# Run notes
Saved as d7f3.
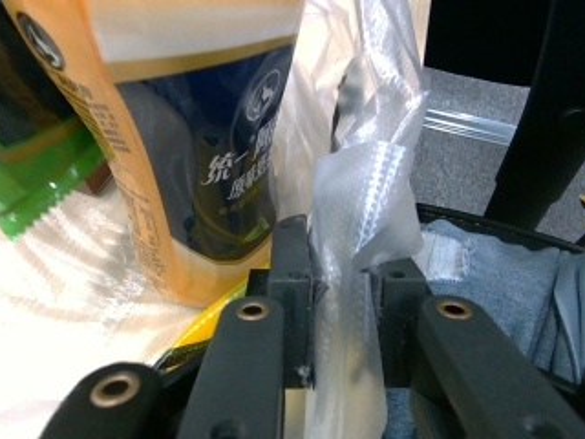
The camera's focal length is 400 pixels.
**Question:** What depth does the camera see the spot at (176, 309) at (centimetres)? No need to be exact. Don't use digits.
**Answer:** Sixteen centimetres.

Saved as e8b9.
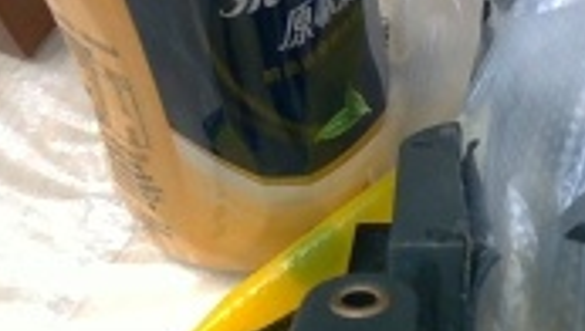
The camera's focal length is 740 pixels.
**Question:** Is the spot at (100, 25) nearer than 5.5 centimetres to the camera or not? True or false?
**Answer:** False.

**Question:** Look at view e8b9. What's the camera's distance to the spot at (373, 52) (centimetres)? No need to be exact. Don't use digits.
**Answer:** Thirteen centimetres.

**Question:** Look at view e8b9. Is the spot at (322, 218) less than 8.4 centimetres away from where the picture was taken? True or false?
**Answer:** False.

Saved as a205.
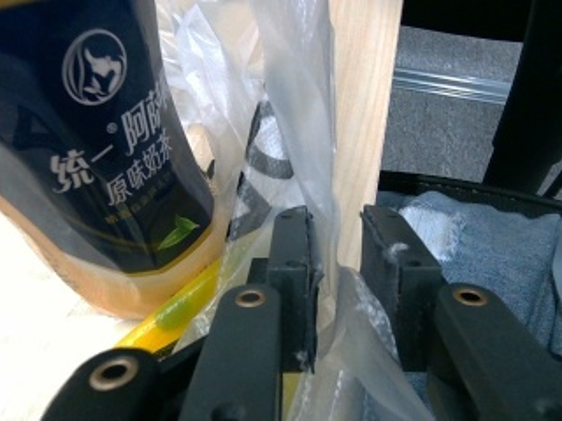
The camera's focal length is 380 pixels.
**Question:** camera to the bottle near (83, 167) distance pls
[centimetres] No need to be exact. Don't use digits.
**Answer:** Eight centimetres.

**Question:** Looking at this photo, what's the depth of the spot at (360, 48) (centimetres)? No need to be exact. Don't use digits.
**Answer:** Twenty-two centimetres.

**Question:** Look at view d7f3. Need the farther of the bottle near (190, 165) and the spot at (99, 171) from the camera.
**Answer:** The spot at (99, 171).

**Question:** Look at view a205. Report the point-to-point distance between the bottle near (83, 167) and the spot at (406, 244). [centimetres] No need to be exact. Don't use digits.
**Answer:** Seven centimetres.

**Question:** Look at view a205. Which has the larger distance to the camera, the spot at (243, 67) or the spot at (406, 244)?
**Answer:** The spot at (243, 67).

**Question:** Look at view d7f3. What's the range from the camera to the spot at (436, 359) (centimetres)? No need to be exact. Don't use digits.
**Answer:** Six centimetres.

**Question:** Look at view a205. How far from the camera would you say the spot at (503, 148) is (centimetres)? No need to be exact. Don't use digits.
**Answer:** Thirty-five centimetres.

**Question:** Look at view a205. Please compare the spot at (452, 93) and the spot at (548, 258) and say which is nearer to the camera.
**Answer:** The spot at (548, 258).

